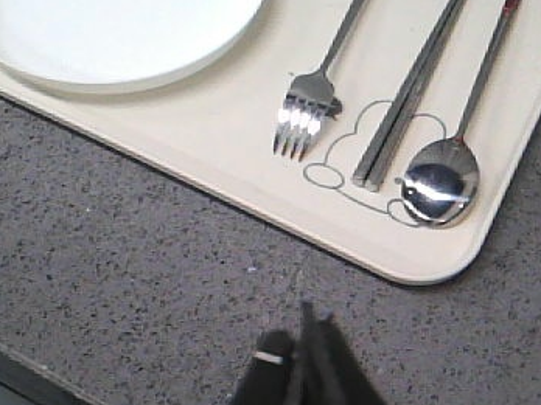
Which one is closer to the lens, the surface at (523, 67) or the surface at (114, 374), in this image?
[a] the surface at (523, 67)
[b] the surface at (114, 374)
b
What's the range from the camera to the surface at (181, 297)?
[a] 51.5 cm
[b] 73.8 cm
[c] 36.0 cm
c
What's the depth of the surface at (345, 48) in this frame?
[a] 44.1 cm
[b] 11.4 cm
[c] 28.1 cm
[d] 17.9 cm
a
